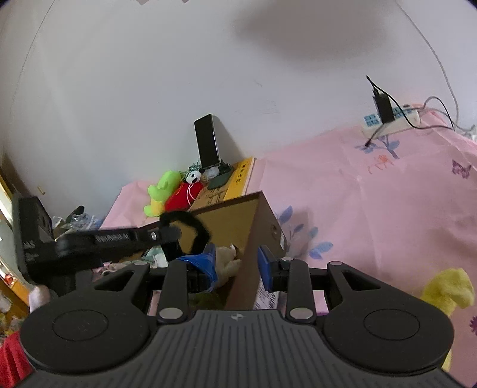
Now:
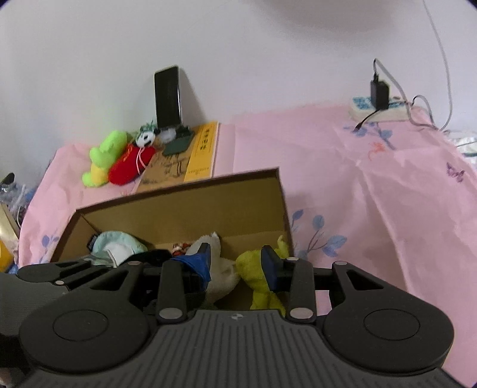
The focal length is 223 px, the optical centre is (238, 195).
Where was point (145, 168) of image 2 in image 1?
[194, 200]
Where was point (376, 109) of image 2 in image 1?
[382, 123]
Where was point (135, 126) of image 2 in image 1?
[185, 167]
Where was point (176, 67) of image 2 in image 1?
[209, 115]
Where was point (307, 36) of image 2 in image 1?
[311, 68]
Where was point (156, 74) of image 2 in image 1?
[195, 122]
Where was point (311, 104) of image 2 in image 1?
[331, 129]
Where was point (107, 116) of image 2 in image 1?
[162, 159]
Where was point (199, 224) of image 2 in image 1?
[220, 237]
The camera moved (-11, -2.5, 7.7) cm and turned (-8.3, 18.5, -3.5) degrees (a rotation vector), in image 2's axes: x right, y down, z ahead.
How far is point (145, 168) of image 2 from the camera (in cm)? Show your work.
In image 1: (194, 200)
Lens distortion: too large to triangulate
Depth by eye ~ 53.3 cm
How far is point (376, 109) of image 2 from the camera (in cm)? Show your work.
In image 1: (382, 123)
Lens distortion: too large to triangulate
Depth by eye ~ 41.3 cm
